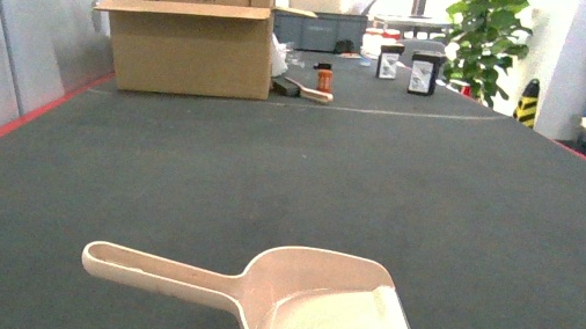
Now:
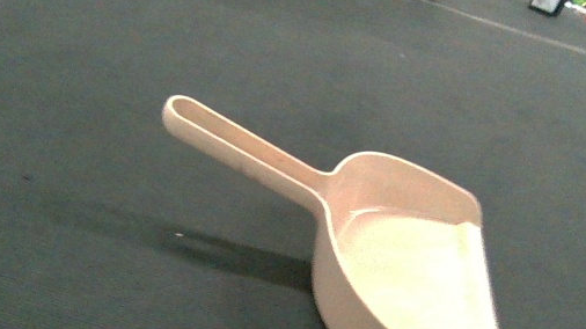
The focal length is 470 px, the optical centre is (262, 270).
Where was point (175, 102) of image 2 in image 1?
[91, 248]
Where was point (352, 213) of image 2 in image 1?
[275, 304]
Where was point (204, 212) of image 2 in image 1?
out of view
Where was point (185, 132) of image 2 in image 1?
[103, 271]
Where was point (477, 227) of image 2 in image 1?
[391, 288]
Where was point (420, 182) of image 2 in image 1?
[329, 262]
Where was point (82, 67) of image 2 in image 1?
[16, 232]
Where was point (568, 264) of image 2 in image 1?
[479, 301]
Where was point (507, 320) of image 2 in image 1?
out of view
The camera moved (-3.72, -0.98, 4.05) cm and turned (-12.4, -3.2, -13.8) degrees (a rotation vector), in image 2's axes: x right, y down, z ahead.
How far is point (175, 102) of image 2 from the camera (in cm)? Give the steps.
In image 1: (91, 248)
Lens distortion: small
Corrected for the turn = (91, 248) rotated by (12.4, 3.2, 13.8) degrees = (136, 107)
Parallax in x = 136 - 175 = -39 px
Pixels from centre = 136 - 262 = -126 px
Depth = (focal length * move right - pixels from centre * move ahead) / parallax = (470 * (-3.72) - (-126) * 4.05) / (-39) = (-1748.4 - (-510.3)) / (-39) = -1238.1 / (-39) = 31.7 cm
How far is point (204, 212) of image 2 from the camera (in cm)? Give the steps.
In image 1: out of view, so can't triangulate
Depth: about 39.5 cm
